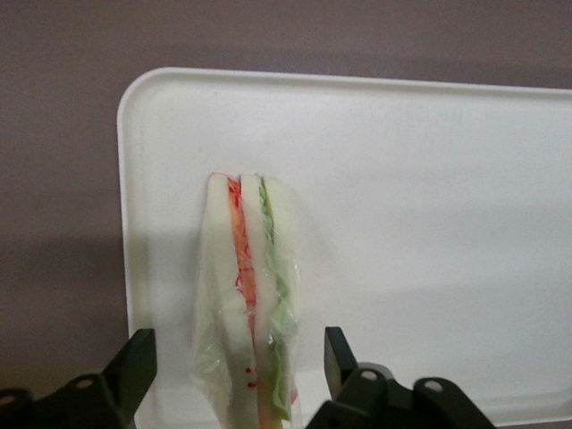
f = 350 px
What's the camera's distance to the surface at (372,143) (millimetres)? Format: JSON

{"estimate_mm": 244}

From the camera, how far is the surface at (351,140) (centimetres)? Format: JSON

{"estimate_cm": 24.2}

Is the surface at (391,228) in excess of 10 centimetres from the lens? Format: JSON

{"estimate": true}

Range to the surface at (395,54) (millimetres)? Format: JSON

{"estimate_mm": 239}

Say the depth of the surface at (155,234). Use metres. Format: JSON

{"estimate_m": 0.233}

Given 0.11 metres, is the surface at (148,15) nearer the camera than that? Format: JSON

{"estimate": false}

